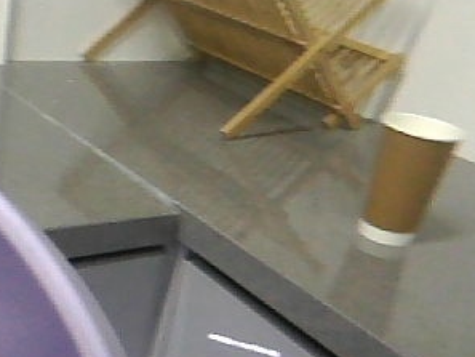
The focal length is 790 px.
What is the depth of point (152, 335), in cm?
97.2
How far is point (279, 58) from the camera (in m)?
1.273
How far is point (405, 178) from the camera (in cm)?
84.5
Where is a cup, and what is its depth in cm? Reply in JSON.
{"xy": [419, 144], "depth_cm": 82.5}
